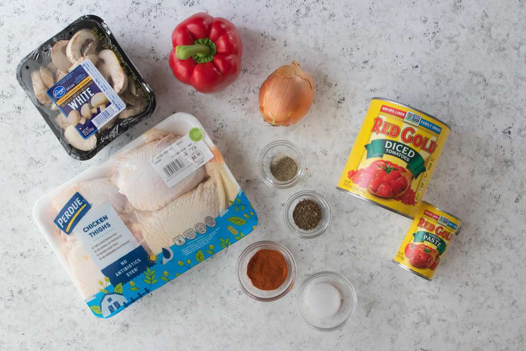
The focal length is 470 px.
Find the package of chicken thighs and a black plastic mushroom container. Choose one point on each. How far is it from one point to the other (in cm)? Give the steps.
Package of chicken thighs: at (145, 215), depth ~ 58.3 cm
Black plastic mushroom container: at (60, 68), depth ~ 55.9 cm
Offset across the image ~ 19.9 cm
Depth offset = 58.3 - 55.9 = 2.4 cm
Straight-line distance = sqrt(offset across the image**2 + depth offset**2) = sqrt(19.9**2 + 2.4**2) = 20.0 cm
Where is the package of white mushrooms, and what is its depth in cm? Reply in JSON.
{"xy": [85, 86], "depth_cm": 55.8}
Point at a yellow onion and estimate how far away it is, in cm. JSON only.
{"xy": [286, 95], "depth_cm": 56.4}
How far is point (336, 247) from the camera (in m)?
0.616
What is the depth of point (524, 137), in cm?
61.5
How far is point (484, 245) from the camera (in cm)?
61.7
